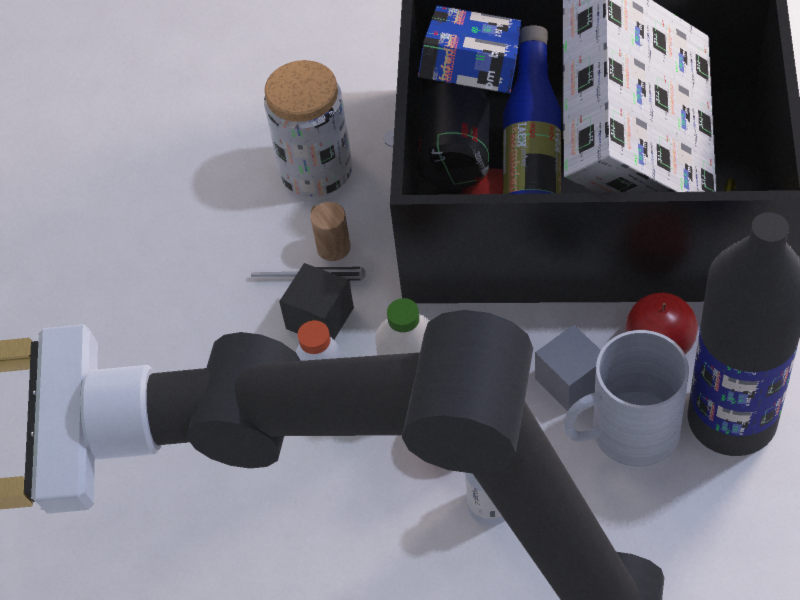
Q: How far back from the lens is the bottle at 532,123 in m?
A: 1.61 meters
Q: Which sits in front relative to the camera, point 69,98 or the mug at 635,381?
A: the mug at 635,381
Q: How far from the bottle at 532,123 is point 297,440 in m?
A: 0.40 meters
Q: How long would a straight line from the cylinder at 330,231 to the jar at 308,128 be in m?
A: 0.11 meters
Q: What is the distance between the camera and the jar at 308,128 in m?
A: 1.64 meters
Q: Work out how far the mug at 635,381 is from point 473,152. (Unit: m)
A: 0.28 meters
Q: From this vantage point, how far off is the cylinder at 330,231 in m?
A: 1.64 meters
